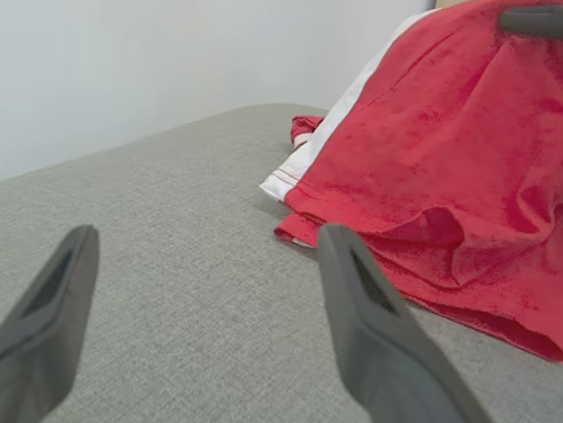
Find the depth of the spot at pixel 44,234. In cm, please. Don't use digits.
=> Twenty-eight centimetres
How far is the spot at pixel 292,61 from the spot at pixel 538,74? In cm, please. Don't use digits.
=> Fifty-two centimetres
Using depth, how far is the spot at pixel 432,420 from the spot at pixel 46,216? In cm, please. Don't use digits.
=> Twenty-seven centimetres
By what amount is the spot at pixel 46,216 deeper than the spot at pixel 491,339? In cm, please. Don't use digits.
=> Four centimetres
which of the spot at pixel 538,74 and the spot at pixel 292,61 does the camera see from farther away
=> The spot at pixel 292,61
